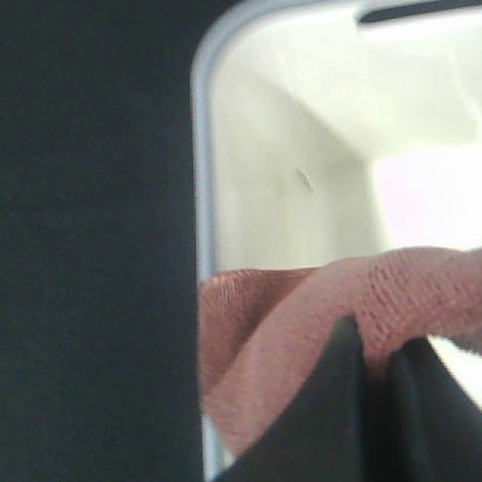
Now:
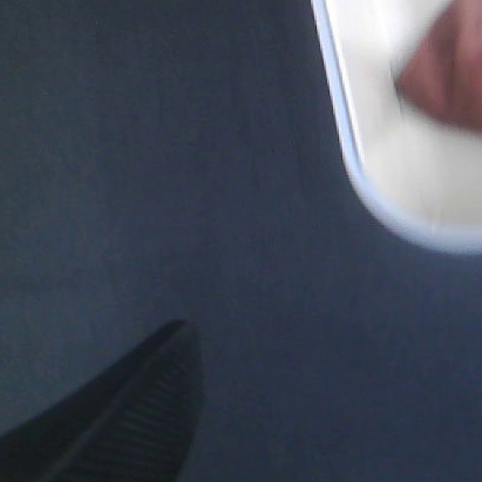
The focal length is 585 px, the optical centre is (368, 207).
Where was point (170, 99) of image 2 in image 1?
[74, 398]
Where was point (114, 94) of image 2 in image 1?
[13, 386]
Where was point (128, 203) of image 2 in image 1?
out of view
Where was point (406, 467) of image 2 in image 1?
out of view
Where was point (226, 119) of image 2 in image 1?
[134, 429]
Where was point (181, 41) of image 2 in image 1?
[97, 333]
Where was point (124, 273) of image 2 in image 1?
out of view
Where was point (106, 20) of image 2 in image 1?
[18, 299]
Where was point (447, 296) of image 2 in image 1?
out of view
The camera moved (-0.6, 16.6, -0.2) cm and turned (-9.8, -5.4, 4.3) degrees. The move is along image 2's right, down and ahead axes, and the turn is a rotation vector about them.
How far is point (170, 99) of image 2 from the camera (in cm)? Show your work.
In image 1: (74, 398)
Lens distortion: small
Corrected for the turn = (74, 398) rotated by (9.8, 5.4, -4.3) degrees = (161, 304)
Disparity in y = 304 - 99 = 205 px
Pixels from centre = 304 - 207 = 97 px
Depth = (focal length × move down - pixels from centre × move ahead) / disparity = (585 × 16.6 - 97 × (-0.2)) / 205 = (9711 - (-19.4)) / 205 = 9730.4 / 205 = 47.5 cm
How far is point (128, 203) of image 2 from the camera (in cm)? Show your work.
In image 1: out of view, so can't triangulate
Estimated depth ≈ 47.5 cm
